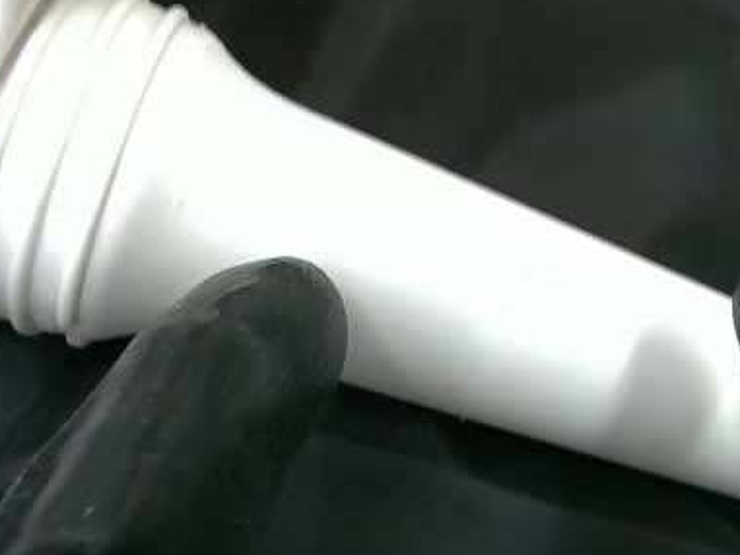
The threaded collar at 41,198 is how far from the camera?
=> 89 mm from the camera.
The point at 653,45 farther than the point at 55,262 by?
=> About 139 mm further away.
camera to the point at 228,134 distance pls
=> 107 mm from the camera.
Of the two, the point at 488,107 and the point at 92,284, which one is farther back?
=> The point at 488,107 lies farther out.
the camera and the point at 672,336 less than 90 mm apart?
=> nope
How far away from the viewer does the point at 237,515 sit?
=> About 70 mm from the camera.
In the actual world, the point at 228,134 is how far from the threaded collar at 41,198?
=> roughly 26 mm
